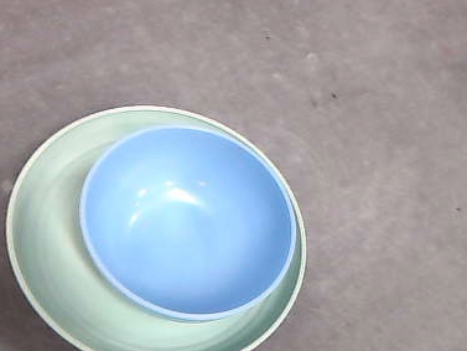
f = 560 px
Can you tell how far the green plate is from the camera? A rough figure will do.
about 33 centimetres
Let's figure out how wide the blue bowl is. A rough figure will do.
about 14 centimetres
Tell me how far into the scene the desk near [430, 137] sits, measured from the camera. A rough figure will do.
about 52 centimetres
